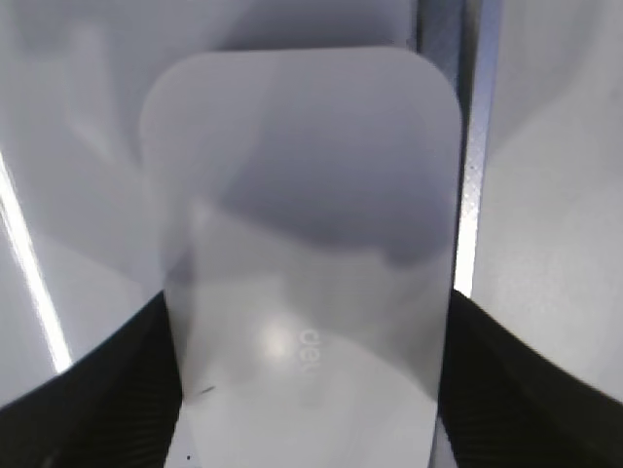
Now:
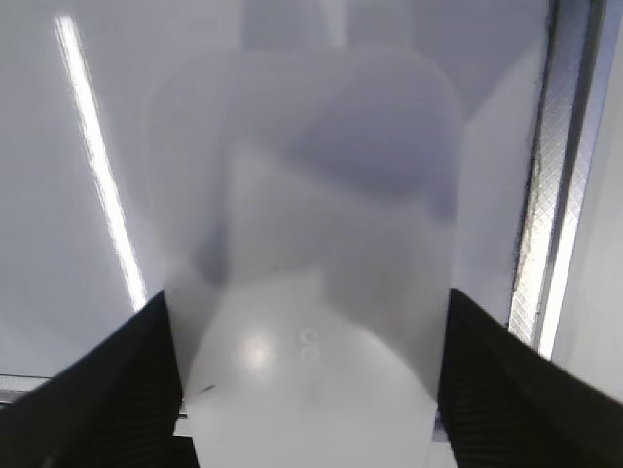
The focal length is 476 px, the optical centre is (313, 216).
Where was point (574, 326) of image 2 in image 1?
hidden
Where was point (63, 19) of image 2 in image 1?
out of view
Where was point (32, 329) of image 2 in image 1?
out of view
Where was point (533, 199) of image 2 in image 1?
hidden
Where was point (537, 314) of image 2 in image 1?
hidden
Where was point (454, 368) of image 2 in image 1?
on the gripper
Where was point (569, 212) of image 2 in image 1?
[466, 215]
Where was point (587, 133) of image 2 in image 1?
[478, 110]
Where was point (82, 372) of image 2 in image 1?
on the gripper
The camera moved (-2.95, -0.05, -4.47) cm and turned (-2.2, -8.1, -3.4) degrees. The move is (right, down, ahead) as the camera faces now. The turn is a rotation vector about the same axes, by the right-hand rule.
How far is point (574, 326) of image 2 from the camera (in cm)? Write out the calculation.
In image 1: hidden, so can't triangulate
Depth ≈ 19.7 cm
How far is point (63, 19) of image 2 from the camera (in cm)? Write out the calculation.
In image 1: out of view, so can't triangulate
Depth ≈ 16.0 cm
